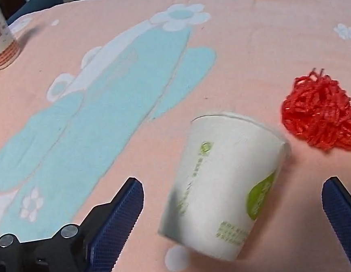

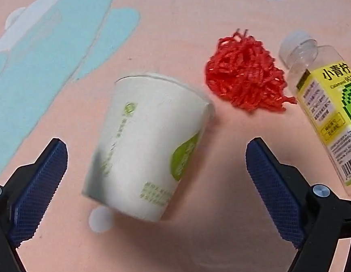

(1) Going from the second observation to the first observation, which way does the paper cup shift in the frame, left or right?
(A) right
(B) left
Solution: A
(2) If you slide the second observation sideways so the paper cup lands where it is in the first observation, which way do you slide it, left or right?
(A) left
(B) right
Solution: B
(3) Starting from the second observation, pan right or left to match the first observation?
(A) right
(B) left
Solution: B
